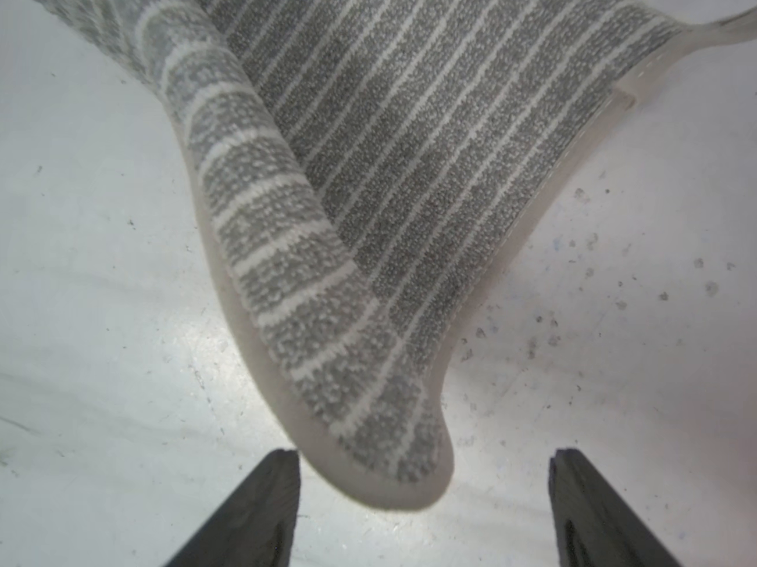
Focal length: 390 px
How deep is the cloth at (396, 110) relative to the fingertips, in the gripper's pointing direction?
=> 10.0 cm
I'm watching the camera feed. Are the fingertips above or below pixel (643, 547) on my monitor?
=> above
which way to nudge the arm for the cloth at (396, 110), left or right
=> left
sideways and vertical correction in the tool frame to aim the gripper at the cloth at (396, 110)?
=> 1.5 cm left, 6.4 cm up
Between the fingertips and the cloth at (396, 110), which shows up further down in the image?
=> the fingertips
